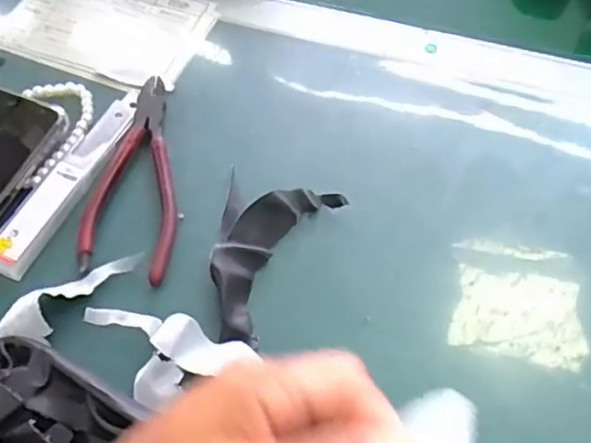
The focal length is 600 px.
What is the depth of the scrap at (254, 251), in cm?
36.0
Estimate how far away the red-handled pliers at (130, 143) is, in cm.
38.9
